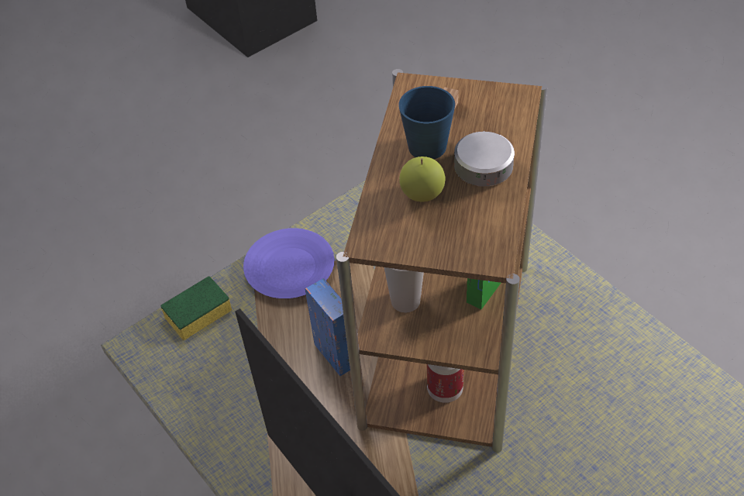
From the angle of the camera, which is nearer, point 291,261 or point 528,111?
point 528,111

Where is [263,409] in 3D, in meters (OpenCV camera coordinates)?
(-0.164, 0.245, 1.466)

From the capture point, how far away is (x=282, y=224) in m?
2.82

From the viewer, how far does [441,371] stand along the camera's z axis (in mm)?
1588

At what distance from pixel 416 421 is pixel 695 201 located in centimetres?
150.5

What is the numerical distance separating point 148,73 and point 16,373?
1.22 m

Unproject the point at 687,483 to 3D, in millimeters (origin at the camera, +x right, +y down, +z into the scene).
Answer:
(506, 378, 1554)

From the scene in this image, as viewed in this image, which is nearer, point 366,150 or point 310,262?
point 310,262

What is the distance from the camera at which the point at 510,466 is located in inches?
62.58

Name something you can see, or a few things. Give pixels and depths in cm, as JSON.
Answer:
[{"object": "cup", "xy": [427, 110], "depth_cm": 142.3}, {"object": "box", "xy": [328, 325], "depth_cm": 162.4}]

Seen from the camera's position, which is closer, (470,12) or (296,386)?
(296,386)

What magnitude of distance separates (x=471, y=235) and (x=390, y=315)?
25.2cm

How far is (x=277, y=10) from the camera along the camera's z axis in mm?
3291

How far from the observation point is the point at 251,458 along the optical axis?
162.3 centimetres

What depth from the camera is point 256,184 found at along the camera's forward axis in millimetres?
2932

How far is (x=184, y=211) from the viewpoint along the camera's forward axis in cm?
287.4

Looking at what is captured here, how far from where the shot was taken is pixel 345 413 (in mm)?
1669

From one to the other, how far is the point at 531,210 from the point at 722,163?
1411 mm
